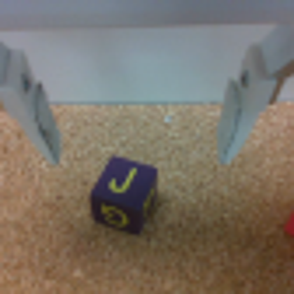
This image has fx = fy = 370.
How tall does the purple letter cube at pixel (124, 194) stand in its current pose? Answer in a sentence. It stands 3.6 cm high.
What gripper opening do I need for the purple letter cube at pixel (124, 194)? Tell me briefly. About 3.7 cm, judging by the image.
